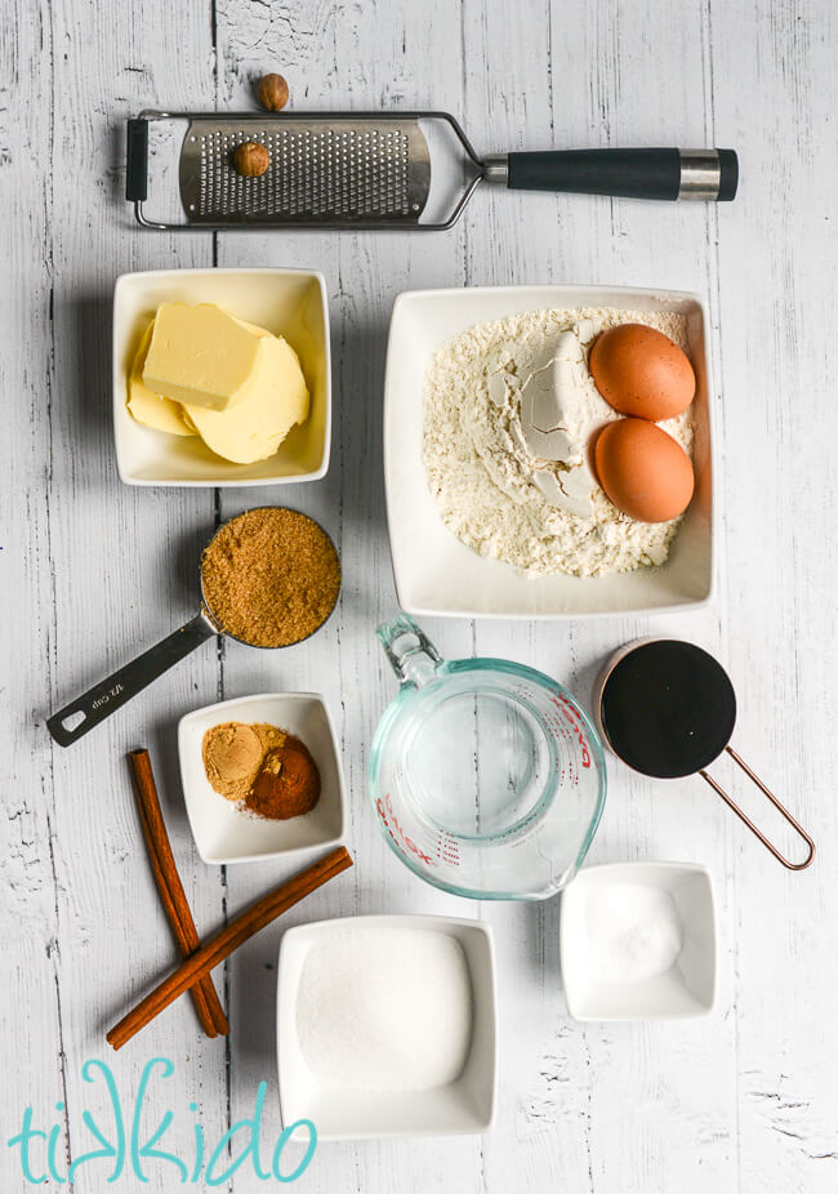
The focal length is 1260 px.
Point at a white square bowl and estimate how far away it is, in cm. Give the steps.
Pixel: (495, 580)
Edge pixels: (400, 294), (619, 611)
Apparent size = √((619 - 400)² + (611 - 294)²) = 385 px
Real size ≈ 19.6 cm
Distance = focal length × real size / apparent size = 1260 × 19.6 / 385 = 64.1 cm
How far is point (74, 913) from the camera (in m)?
0.686
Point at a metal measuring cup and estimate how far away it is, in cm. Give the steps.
Pixel: (150, 663)
Edge pixels: (54, 738), (320, 529)
Apparent size = √((320 - 54)² + (738 - 529)²) = 338 px
Real size ≈ 17.7 cm
Distance = focal length × real size / apparent size = 1260 × 17.7 / 338 = 66.0 cm
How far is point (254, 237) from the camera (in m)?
0.675
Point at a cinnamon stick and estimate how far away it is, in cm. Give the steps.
Pixel: (172, 890)
Edge pixels: (133, 751), (215, 1034)
Apparent size = √((215 - 133)² + (1034 - 751)²) = 295 px
Real size ≈ 15.8 cm
Distance = focal length × real size / apparent size = 1260 × 15.8 / 295 = 67.5 cm
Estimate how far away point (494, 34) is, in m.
0.681
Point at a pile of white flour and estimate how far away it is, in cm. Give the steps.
Pixel: (495, 462)
Edge pixels: (480, 325), (575, 575)
Apparent size = √((575 - 480)² + (575 - 325)²) = 267 px
Real size ≈ 13.6 cm
Distance = focal length × real size / apparent size = 1260 × 13.6 / 267 = 64.2 cm
